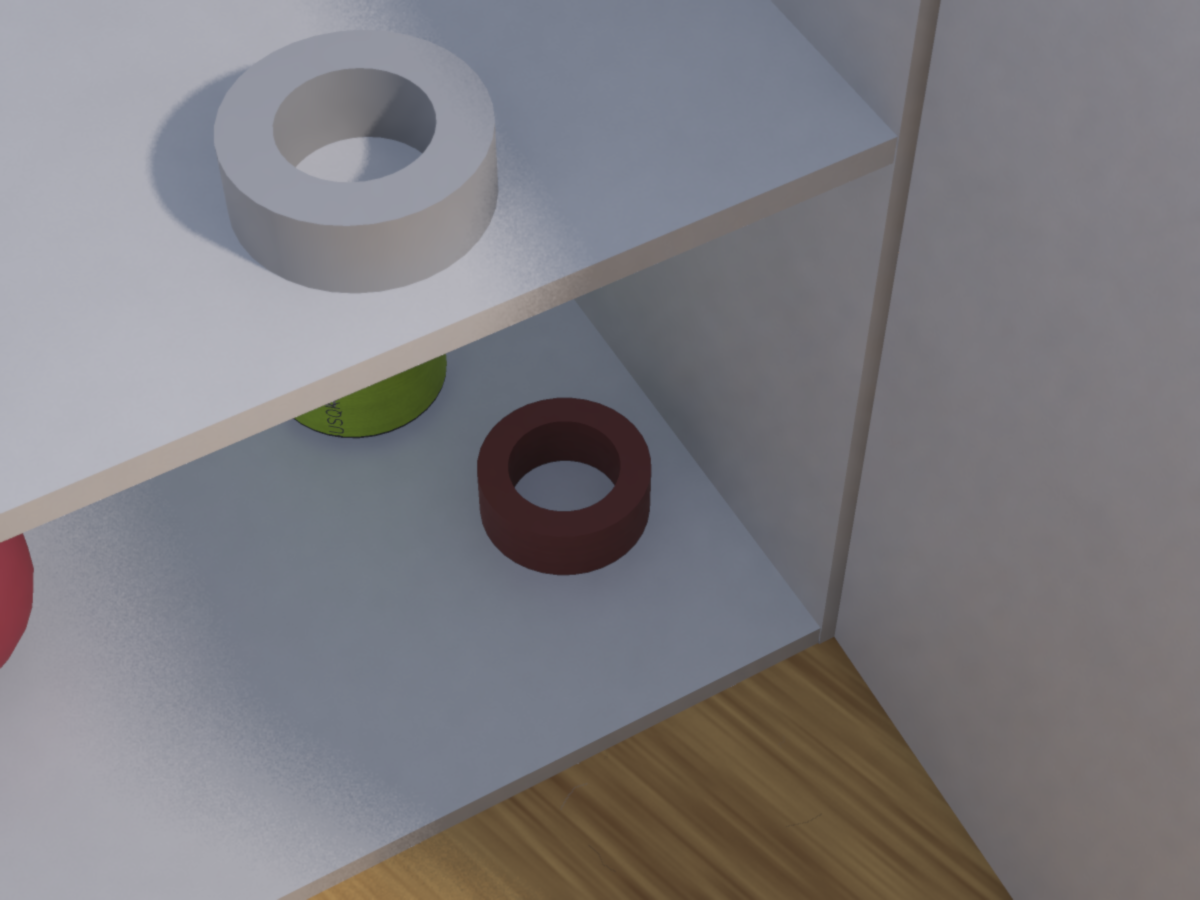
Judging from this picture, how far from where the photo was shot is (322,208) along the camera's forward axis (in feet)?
1.304

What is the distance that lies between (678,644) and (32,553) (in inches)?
7.34

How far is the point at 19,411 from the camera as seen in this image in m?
0.392

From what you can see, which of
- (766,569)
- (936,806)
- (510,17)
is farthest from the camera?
(766,569)

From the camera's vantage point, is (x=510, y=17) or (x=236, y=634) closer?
(x=510, y=17)

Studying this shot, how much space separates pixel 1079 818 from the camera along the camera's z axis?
0.487 metres

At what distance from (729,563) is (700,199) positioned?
0.193m

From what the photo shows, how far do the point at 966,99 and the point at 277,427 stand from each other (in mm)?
281

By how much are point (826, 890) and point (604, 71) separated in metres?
0.226

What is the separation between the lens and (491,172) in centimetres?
41.4

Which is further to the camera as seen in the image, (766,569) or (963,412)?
(766,569)

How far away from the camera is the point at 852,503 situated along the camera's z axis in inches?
21.33

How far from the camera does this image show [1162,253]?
1.215 ft

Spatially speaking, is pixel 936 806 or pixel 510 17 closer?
pixel 510 17

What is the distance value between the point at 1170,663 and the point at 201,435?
196 millimetres

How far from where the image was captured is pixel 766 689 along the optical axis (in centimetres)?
58.3

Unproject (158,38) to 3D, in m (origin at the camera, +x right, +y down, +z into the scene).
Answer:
(-0.095, -0.089, 0.455)

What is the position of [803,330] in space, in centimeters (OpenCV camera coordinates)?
(5.0, -2.9, 51.7)

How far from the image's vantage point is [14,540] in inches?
21.62

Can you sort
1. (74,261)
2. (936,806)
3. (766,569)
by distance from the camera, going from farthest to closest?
(766,569), (936,806), (74,261)

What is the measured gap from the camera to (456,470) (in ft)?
2.032

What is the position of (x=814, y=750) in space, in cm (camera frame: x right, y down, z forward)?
(5.8, 8.2, 57.1)

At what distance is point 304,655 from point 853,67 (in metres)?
0.237
